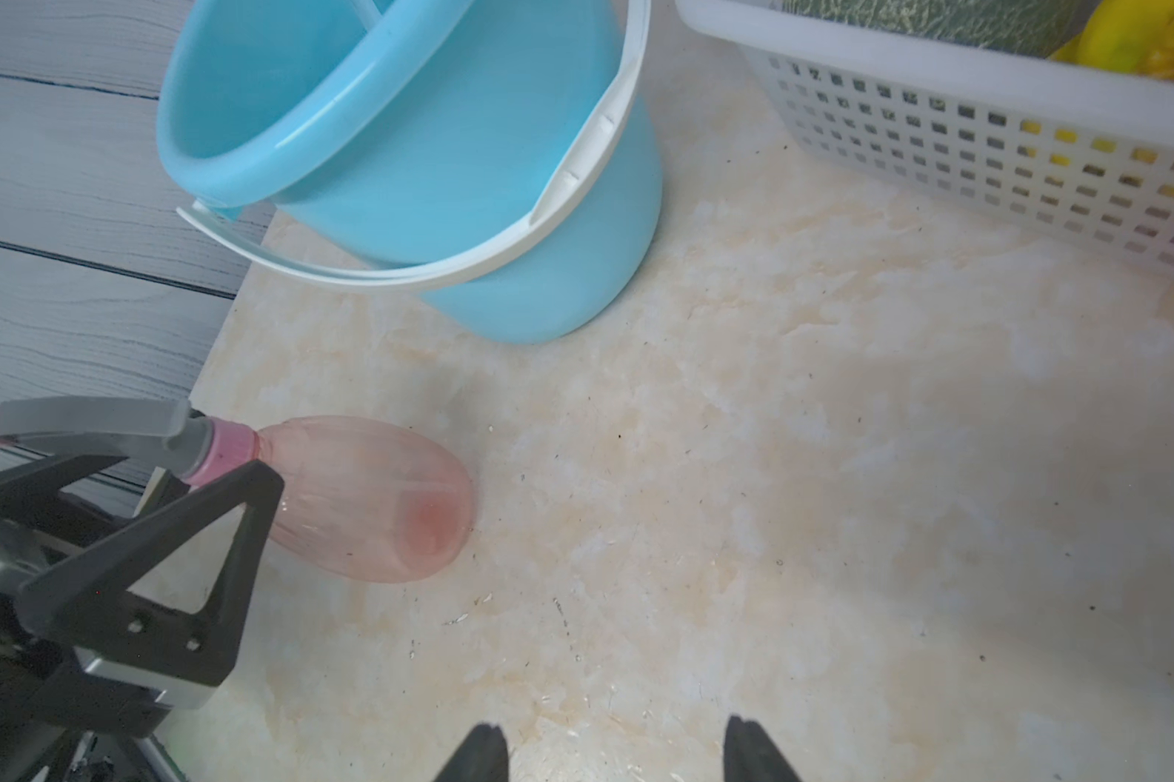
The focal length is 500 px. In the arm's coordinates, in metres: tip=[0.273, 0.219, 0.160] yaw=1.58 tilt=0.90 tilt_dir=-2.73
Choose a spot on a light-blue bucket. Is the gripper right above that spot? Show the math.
Light-blue bucket: pixel (430, 115)
Spot straight below the gripper: (764, 680)
Gap right in the image ≈ -0.063 m
Gap up in the image ≈ 0.168 m
Image right, in the arm's axes = (cos(yaw), sin(yaw)) = (cos(1.58), sin(1.58)) = (-0.009, 1.000)
Image up, in the arm's axes = (-sin(yaw), cos(yaw)) = (-1.000, -0.009)
Move = gap right × image right + gap up × image up = -0.063 × (-0.009, 1.000) + 0.168 × (-1.000, -0.009) = (-0.167, -0.065) m
New position = tip + move = (0.273, 0.219) + (-0.167, -0.065) = (0.106, 0.154) m
Distance to move = √((-0.167)² + (-0.065)²) = 0.179 m
Lined up (within 0.02 m)? 0.179 ≥ 0.02, so no
